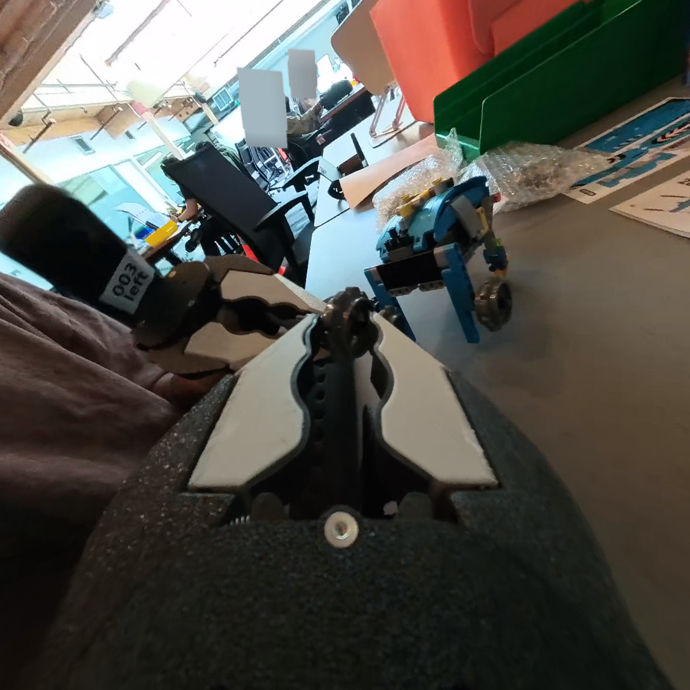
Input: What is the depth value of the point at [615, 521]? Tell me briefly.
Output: The camera is 144 mm from the point at [615, 521].
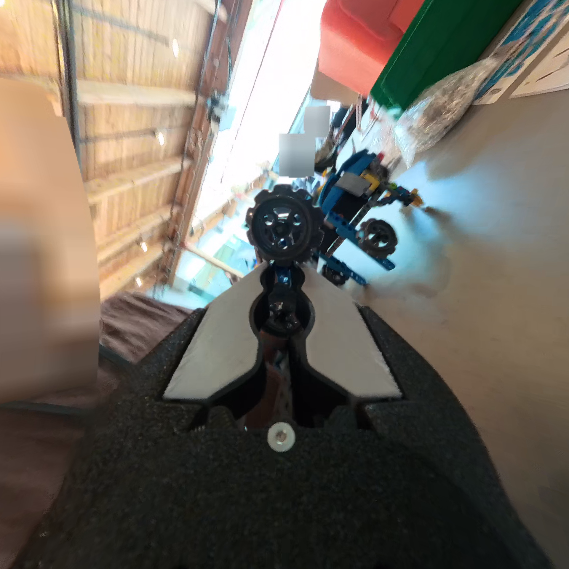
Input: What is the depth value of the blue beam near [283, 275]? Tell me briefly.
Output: The camera is 130 mm from the blue beam near [283, 275].
